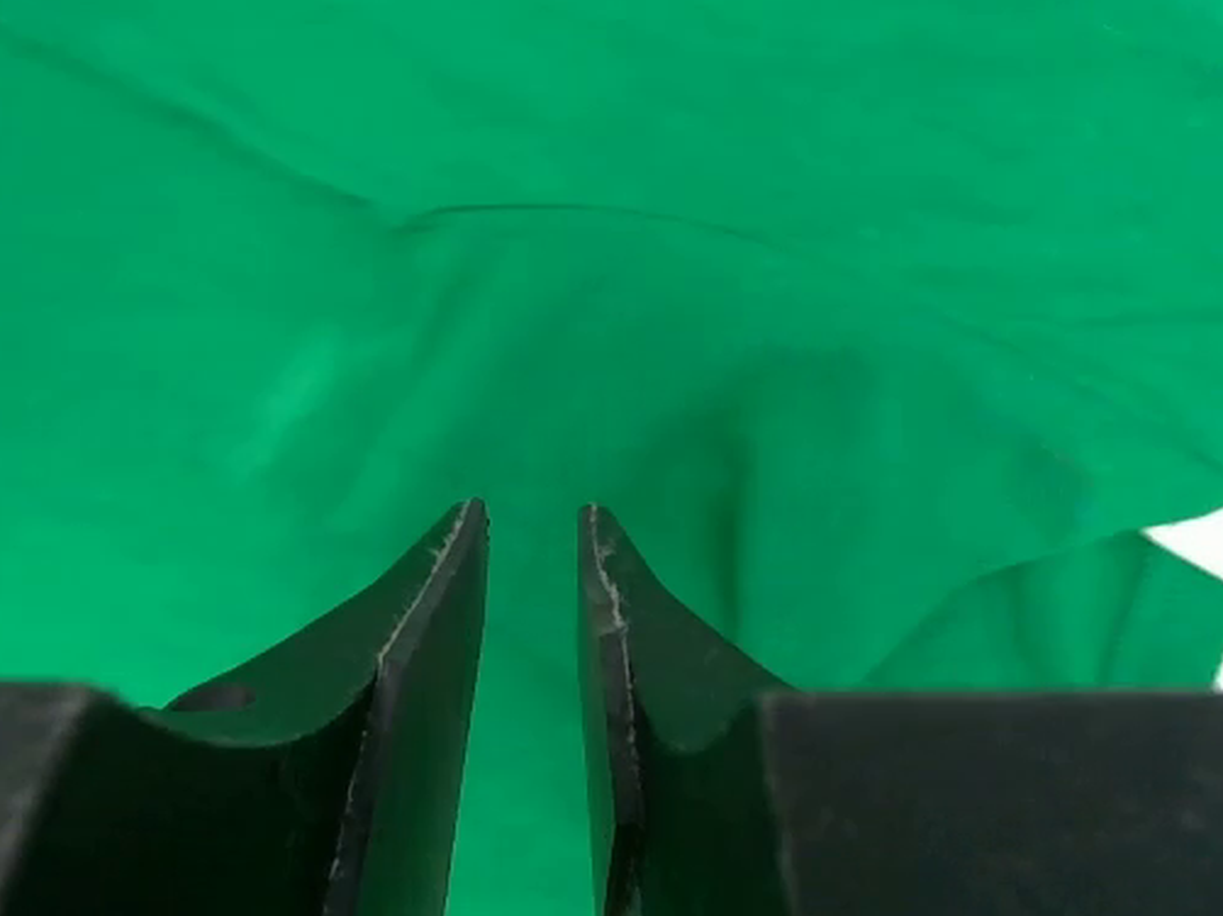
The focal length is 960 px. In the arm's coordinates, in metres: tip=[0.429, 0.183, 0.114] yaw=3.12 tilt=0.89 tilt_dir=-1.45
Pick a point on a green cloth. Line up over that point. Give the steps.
Green cloth: at (814, 203)
Where the gripper would land: (608, 484)
Offset right in the picture ~ 0.050 m
Offset up in the picture ~ 0.069 m
Picture right, in the arm's axes = (cos(yaw), sin(yaw)) = (cos(3.12), sin(3.12)) = (-1.000, 0.022)
Picture up, in the arm's axes = (-sin(yaw), cos(yaw)) = (-0.022, -1.000)
Move = offset right * picture right + offset up * picture up = 0.050 * (-1.000, 0.022) + 0.069 * (-0.022, -1.000) = (-0.052, -0.068) m
Target = tip + move = (0.429, 0.183) + (-0.052, -0.068) = (0.377, 0.115) m
Distance to move = sqrt((-0.052)**2 + (-0.068)**2) = 0.086 m
Lined up before moving (within 0.02 m)? 0.086 >= 0.02, so no
